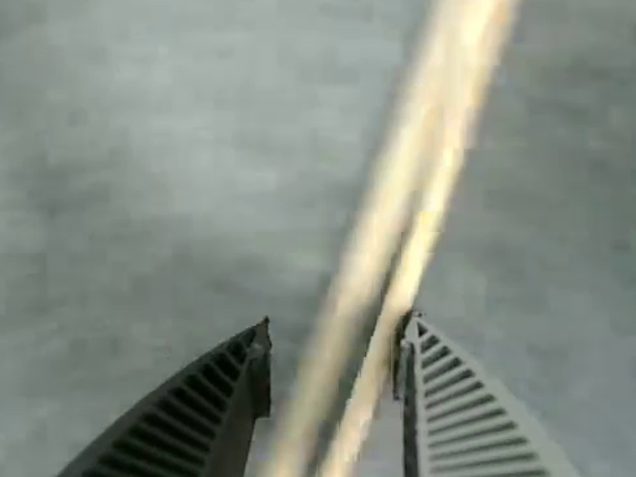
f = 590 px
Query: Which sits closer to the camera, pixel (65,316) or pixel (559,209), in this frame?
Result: Pixel (559,209).
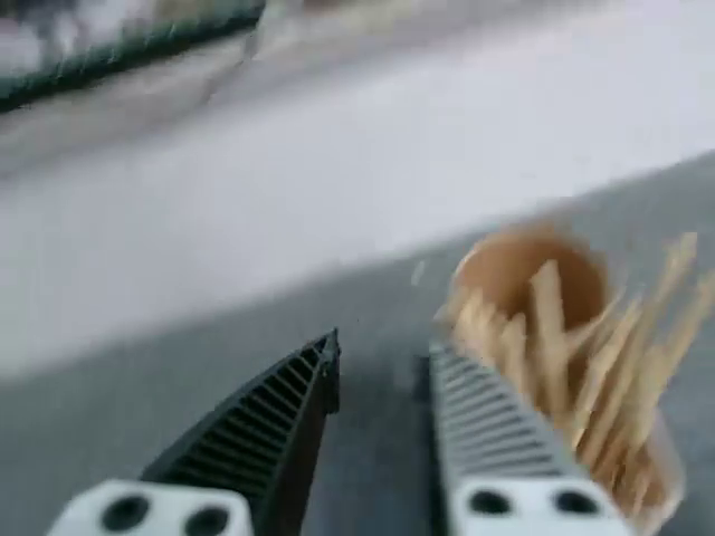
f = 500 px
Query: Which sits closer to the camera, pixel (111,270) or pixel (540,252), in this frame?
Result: Pixel (540,252).
